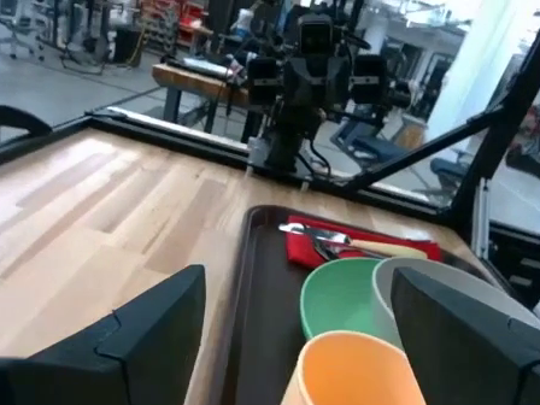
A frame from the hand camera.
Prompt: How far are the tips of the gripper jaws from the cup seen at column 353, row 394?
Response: 164 mm.

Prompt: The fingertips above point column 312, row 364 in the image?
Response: Yes.

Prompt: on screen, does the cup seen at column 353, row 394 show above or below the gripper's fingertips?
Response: Below.

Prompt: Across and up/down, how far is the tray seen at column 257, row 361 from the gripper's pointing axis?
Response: 20 mm left and 164 mm down.

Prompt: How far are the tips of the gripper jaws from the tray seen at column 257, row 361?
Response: 234 mm.

